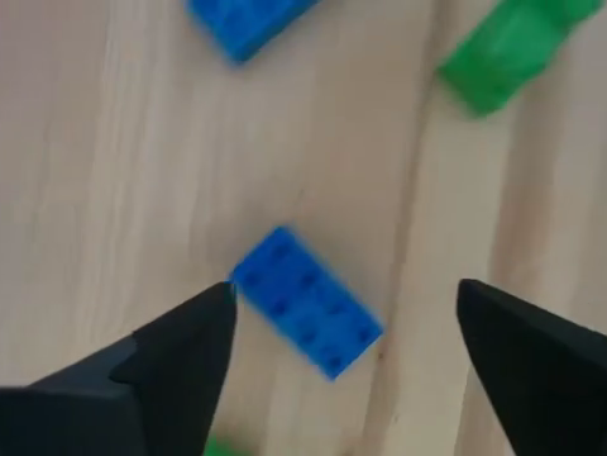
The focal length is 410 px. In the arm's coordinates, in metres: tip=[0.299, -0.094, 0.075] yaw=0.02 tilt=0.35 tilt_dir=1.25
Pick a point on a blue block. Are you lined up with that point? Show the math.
Blue block: pixel (292, 289)
Going straight down, the gripper lands at: (314, 273)
Error right in the image ≈ -0.009 m
Error up in the image ≈ -0.007 m
Image right, in the arm's axes = (cos(yaw), sin(yaw)) = (cos(0.02), sin(0.02)) = (1.000, 0.020)
Image up, in the arm's axes = (-sin(yaw), cos(yaw)) = (-0.020, 1.000)
Move = error right × image right + error up × image up = -0.009 × (1.000, 0.020) + (-0.007) × (-0.020, 1.000) = (-0.009, -0.007) m
New position = tip + move = (0.299, -0.094) + (-0.009, -0.007) = (0.290, -0.101) m
Length of the move = √((-0.009)² + (-0.007)²) = 0.011 m
Lined up (within 0.02 m)? 0.011 < 0.02, so yes
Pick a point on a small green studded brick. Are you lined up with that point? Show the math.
Small green studded brick: pixel (508, 50)
Going straight down, the gripper lands at: (314, 273)
Error right in the image ≈ 0.079 m
Error up in the image ≈ 0.090 m
Image right, in the arm's axes = (cos(yaw), sin(yaw)) = (cos(0.02), sin(0.02)) = (1.000, 0.020)
Image up, in the arm's axes = (-sin(yaw), cos(yaw)) = (-0.020, 1.000)
Move = error right × image right + error up × image up = 0.079 × (1.000, 0.020) + 0.090 × (-0.020, 1.000) = (0.077, 0.092) m
New position = tip + move = (0.299, -0.094) + (0.077, 0.092) = (0.376, -0.002) m
Length of the move = √(0.077² + 0.092²) = 0.120 m
Lined up (within 0.02 m)? 0.120 ≥ 0.02, so no
